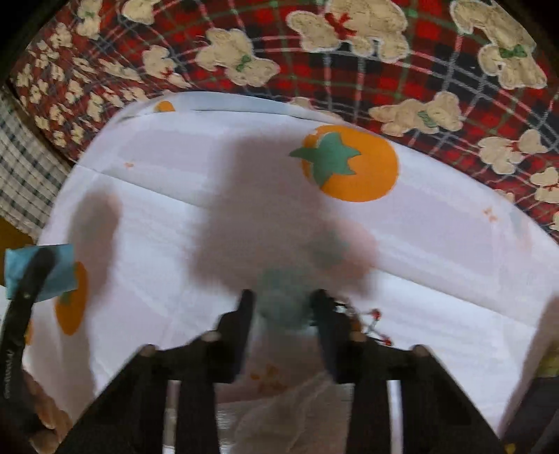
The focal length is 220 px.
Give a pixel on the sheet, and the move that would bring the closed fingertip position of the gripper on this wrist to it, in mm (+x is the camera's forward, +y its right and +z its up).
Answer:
(437, 279), offset (-4, 112, 8)

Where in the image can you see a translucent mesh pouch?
(297,412)

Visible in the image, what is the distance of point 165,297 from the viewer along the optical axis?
141 mm

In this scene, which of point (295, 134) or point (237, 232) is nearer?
point (237, 232)

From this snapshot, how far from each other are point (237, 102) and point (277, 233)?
5.89 inches

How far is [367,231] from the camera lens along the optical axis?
14.5cm

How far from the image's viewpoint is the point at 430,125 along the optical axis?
0.405 ft

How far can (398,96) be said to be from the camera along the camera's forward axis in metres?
0.114

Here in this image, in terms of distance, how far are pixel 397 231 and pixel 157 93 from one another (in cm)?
33.4

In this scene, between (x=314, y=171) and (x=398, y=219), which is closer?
(x=398, y=219)

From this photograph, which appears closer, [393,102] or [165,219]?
[393,102]

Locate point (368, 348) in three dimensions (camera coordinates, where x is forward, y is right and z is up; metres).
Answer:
(0.067, 0.032, -0.039)

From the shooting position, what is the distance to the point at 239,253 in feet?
0.485

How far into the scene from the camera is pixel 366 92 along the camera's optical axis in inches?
4.93

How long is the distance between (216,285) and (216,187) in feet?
0.268

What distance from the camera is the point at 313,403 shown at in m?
0.090

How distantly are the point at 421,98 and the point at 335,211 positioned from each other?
0.368ft

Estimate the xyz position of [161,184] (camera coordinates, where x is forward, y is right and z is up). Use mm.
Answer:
(181, -118, 55)

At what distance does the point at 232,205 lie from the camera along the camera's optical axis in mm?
163
